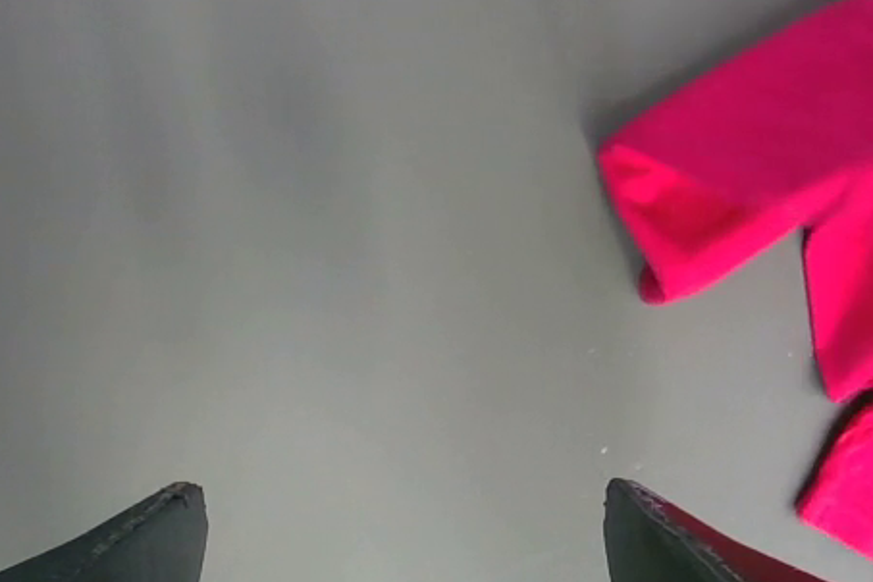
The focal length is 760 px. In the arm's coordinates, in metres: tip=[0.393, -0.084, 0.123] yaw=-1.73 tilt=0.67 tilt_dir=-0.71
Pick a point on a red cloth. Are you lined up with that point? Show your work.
Red cloth: at (856, 128)
Spot straight below the gripper: (281, 372)
Error right in the image ≈ 0.188 m
Error up in the image ≈ 0.074 m
Image right, in the arm's axes = (cos(yaw), sin(yaw)) = (cos(-1.73), sin(-1.73)) = (-0.159, -0.987)
Image up, in the arm's axes = (-sin(yaw), cos(yaw)) = (0.987, -0.159)
Move = error right × image right + error up × image up = 0.188 × (-0.159, -0.987) + 0.074 × (0.987, -0.159) = (0.043, -0.197) m
New position = tip + move = (0.393, -0.084) + (0.043, -0.197) = (0.436, -0.281) m
Length of the move = √(0.043² + (-0.197)²) = 0.202 m
Lined up (within 0.02 m)? 0.202 ≥ 0.02, so no
